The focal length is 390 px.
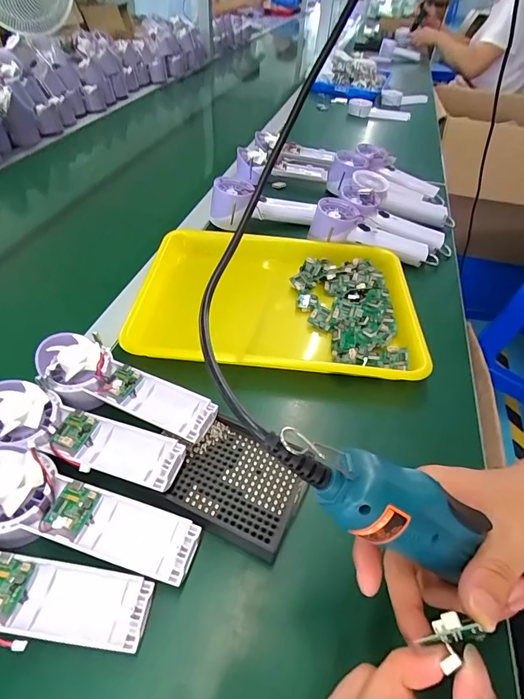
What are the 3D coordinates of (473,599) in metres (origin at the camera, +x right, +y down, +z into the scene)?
(0.099, 0.118, 0.184)

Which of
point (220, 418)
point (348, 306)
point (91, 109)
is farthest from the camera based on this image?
point (91, 109)

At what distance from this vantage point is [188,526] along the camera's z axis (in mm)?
291

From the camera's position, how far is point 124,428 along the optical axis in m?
0.330

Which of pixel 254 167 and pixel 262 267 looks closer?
pixel 262 267

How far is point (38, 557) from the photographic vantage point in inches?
10.56

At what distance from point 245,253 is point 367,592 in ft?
1.458

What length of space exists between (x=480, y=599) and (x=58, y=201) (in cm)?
107.8

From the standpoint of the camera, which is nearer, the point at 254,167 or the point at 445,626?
the point at 445,626

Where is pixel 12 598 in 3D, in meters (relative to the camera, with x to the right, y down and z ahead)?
(-0.159, 0.159, 0.250)

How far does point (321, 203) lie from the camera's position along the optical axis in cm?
58.1

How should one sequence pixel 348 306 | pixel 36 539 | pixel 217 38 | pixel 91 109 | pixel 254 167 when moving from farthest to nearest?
pixel 217 38 → pixel 91 109 → pixel 254 167 → pixel 348 306 → pixel 36 539

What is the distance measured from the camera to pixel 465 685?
0.165 meters

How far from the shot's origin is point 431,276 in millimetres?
584

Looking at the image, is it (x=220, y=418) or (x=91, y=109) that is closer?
(x=220, y=418)

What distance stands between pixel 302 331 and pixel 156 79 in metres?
1.000

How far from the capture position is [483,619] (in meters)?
0.179

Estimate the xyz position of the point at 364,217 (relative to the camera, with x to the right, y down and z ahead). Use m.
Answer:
(0.149, -0.192, 0.569)

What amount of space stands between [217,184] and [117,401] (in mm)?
388

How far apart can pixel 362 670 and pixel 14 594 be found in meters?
0.216

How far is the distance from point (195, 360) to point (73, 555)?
20.1 cm

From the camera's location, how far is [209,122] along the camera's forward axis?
1.447m

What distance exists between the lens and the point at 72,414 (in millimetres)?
336
